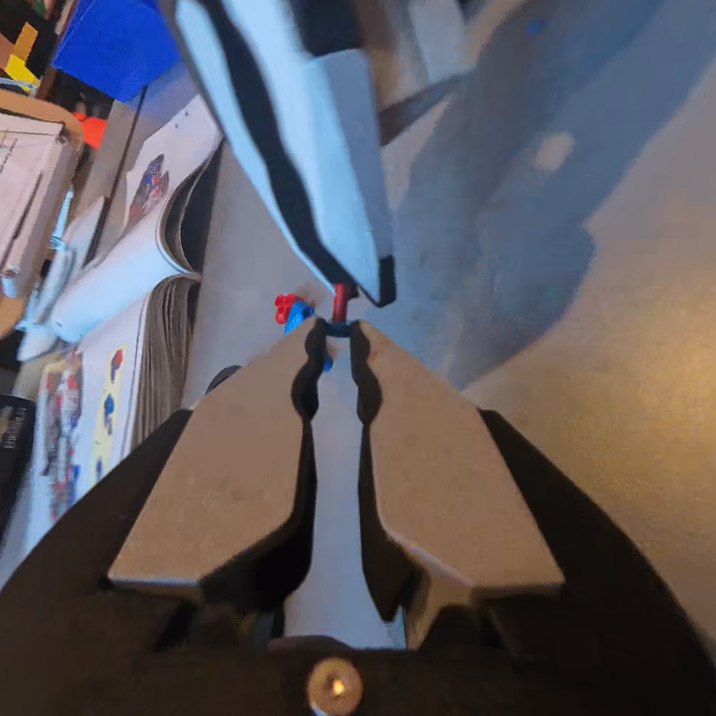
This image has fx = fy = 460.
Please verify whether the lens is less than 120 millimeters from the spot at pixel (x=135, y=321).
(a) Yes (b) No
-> b
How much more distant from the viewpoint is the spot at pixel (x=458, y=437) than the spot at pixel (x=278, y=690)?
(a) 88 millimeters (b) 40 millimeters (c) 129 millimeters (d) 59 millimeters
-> b
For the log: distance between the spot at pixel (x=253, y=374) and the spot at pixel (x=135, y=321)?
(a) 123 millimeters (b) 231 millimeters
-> b
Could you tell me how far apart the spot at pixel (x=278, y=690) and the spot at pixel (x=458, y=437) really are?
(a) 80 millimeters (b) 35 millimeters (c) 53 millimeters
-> c
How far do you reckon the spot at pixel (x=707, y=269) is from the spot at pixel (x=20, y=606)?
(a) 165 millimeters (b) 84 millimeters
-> a
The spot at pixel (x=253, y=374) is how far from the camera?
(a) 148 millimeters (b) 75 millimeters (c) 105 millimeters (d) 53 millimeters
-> c
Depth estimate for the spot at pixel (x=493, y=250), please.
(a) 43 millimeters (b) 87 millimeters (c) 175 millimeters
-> c
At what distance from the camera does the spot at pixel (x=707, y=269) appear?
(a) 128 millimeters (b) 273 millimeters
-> a
